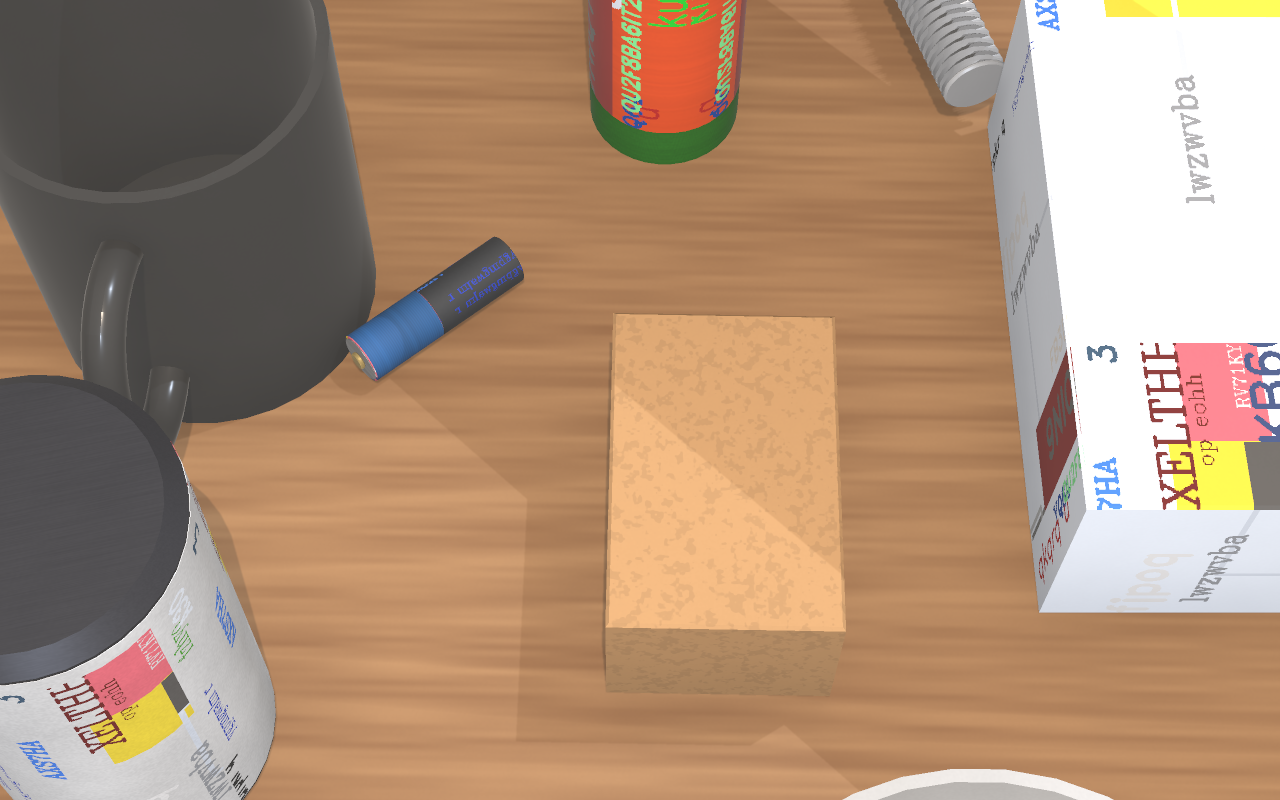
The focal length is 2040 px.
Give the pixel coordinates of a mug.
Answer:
(206,249)

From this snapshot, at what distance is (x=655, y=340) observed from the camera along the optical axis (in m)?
0.502

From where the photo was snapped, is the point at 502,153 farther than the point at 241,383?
Yes

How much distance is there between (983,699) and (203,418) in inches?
8.43

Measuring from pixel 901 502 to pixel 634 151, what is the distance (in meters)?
0.129

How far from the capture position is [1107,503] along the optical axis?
462 millimetres

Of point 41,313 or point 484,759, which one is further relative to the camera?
point 41,313

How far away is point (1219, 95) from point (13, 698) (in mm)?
326

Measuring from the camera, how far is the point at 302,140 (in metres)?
0.466

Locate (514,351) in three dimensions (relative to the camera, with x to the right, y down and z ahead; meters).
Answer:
(-0.034, -0.013, 0.550)

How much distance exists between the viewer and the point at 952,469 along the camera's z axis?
1.752 feet

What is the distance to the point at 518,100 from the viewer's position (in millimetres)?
591

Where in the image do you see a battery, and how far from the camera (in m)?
(434,308), 0.541 m

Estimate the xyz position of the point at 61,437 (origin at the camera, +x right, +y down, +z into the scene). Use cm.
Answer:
(-11.3, 0.7, 39.9)

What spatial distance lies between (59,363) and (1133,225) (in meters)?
0.283

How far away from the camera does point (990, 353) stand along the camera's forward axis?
55.1cm

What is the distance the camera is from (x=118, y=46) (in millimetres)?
526

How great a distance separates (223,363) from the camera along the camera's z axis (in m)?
0.513

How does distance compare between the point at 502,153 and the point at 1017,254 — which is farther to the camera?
the point at 502,153
